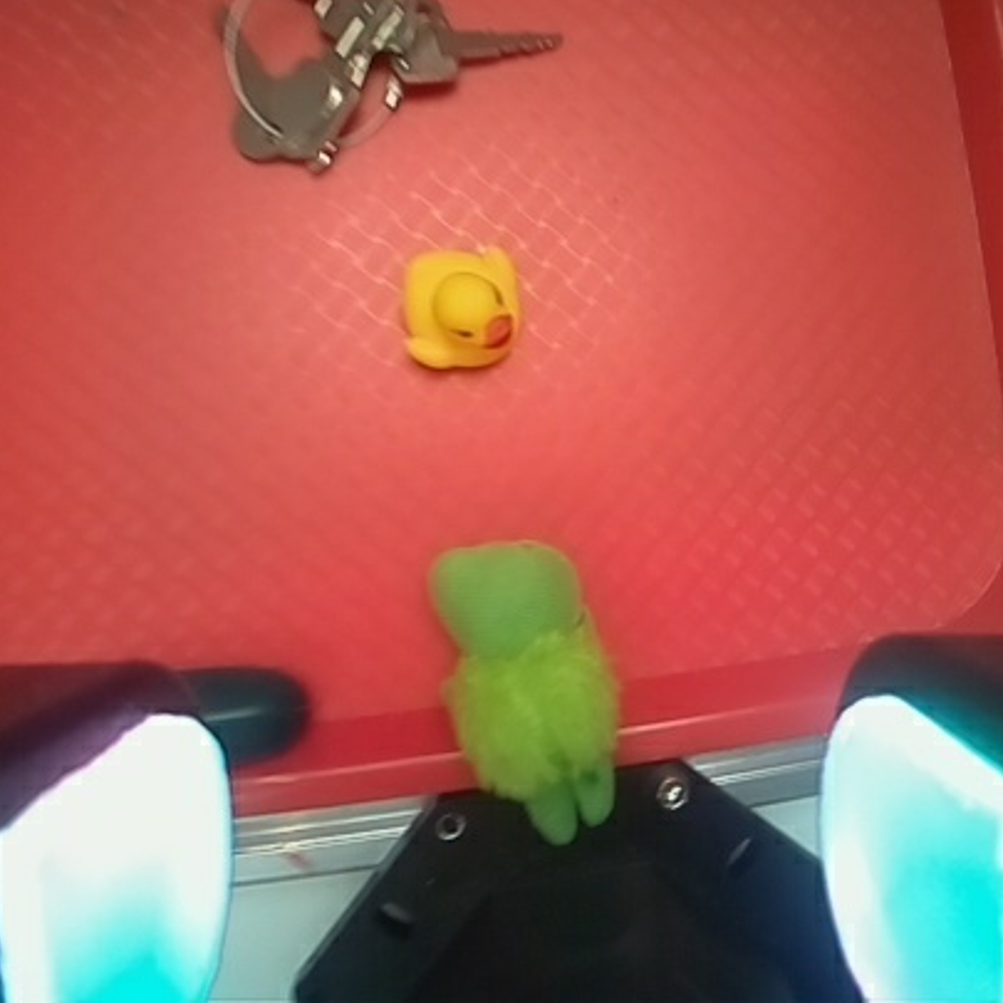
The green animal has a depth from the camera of 19 cm.
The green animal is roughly 4 cm across.
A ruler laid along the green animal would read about 7 cm.
